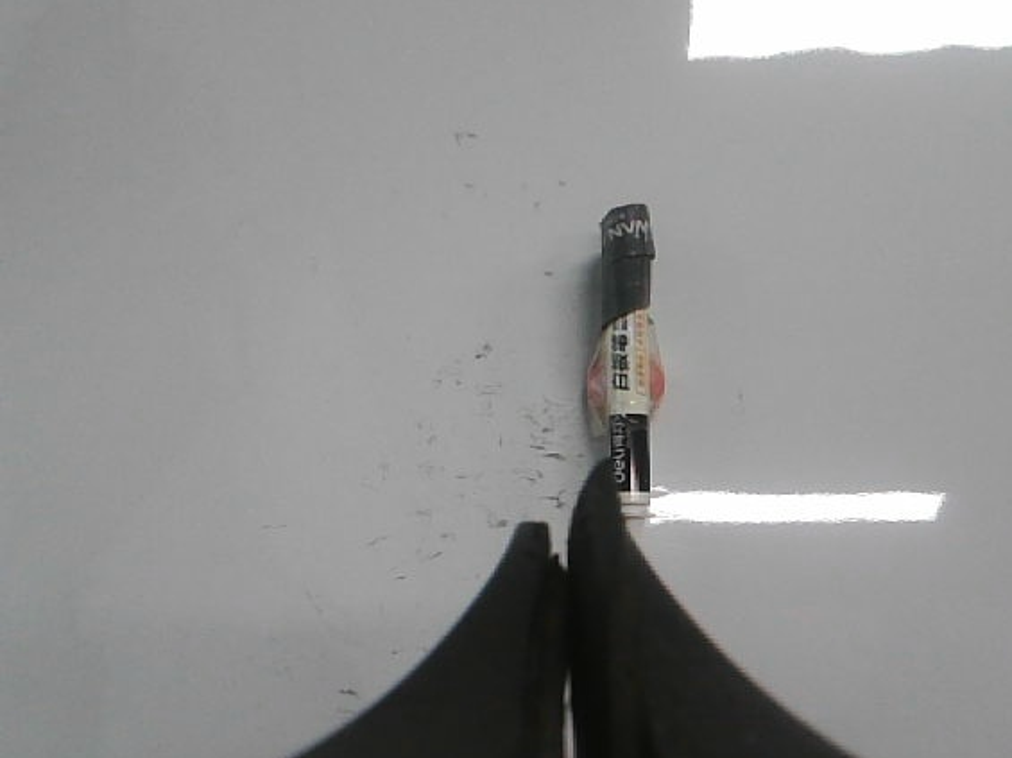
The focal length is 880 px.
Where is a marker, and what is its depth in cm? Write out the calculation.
Pixel: (627, 377)
Endpoints: (593, 361), (660, 361)
Apparent size = 660 - 593 = 67 px
Real size ~ 2.5 cm
Distance = focal length * real size / apparent size = 880 * 2.5 / 67 = 32.8 cm
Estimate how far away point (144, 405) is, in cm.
34.4
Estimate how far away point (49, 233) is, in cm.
35.8
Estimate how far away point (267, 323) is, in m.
0.349
